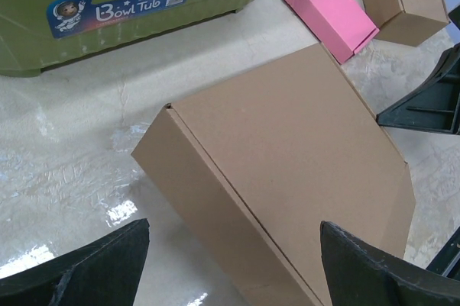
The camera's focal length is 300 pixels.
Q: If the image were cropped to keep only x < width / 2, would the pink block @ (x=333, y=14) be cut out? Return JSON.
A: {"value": "yes"}
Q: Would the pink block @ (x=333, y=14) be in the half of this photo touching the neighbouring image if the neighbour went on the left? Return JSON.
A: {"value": "no"}
